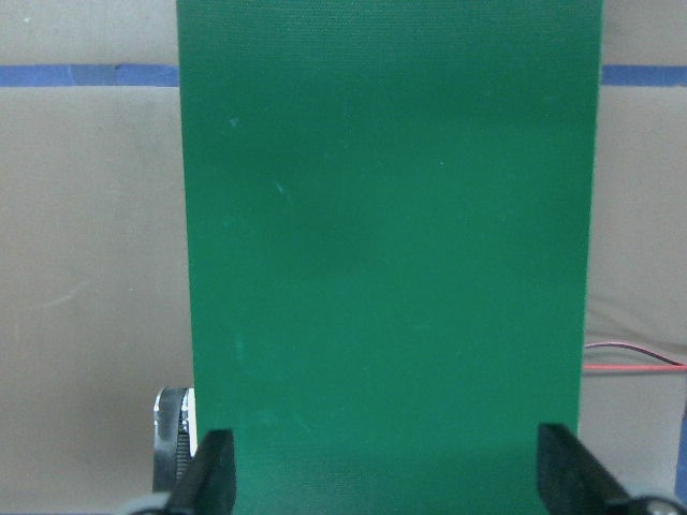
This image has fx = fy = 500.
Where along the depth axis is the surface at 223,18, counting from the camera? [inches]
I'd say 6.7 inches.
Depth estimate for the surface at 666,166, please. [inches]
I'd say 10.0 inches.
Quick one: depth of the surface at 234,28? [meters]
Its depth is about 0.172 meters.
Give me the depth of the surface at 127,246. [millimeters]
About 256 millimeters from the camera.
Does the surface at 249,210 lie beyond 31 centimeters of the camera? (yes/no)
no
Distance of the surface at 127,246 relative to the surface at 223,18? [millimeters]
Around 134 millimeters, point to point.
